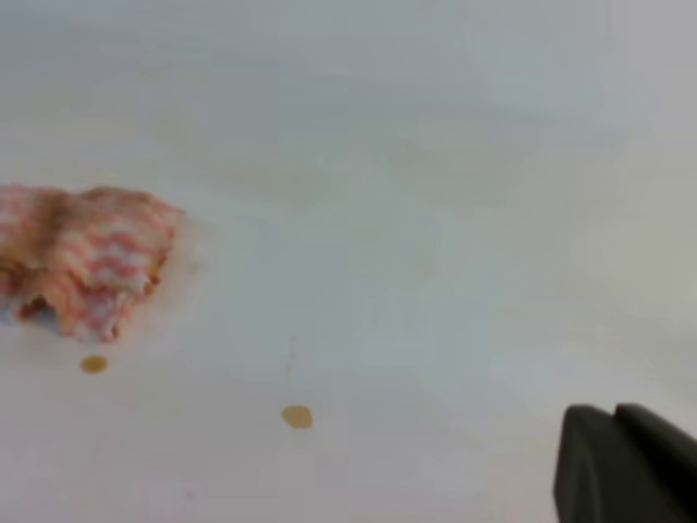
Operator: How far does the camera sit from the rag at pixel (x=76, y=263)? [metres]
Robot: 0.321 metres.
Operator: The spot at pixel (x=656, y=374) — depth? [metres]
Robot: 0.361 metres.
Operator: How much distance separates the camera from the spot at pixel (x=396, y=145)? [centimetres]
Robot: 51.0 centimetres.
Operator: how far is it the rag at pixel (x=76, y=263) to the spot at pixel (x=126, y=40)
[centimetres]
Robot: 31.7 centimetres.
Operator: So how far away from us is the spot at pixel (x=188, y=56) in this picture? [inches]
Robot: 22.2 inches.
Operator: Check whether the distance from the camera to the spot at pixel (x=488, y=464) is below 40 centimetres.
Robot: Yes.
